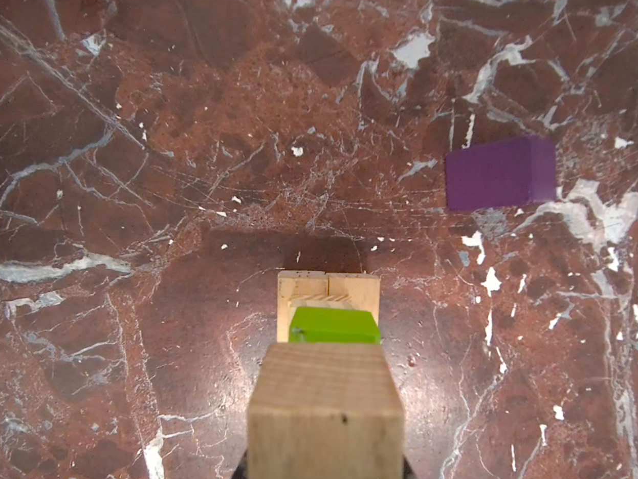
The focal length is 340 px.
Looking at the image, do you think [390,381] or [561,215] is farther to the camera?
[561,215]

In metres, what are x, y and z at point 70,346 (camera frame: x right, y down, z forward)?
(-0.149, 0.060, 0.204)

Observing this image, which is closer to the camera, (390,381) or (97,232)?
(390,381)

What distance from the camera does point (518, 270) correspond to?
19.2 cm

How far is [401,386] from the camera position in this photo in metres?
0.197

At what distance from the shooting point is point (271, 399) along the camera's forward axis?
65 millimetres

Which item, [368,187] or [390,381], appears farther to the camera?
[368,187]

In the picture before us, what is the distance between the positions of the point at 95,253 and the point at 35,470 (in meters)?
0.137

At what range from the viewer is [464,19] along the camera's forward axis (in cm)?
18.8

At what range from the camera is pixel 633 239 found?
7.44 inches

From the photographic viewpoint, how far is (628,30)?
18.5cm

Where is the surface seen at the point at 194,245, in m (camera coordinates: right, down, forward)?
(-0.072, 0.004, 0.198)

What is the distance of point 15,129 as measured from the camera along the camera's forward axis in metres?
0.199

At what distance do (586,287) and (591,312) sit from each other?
0.014 meters

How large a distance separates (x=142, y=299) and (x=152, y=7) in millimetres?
150

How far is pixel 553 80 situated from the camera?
0.187 meters

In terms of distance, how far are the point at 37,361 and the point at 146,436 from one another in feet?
0.256

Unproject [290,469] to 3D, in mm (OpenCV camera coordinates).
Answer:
(-5, 40, 63)

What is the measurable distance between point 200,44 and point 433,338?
0.653ft

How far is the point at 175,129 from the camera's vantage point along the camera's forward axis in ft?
0.643

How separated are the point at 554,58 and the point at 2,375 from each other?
1.176 feet
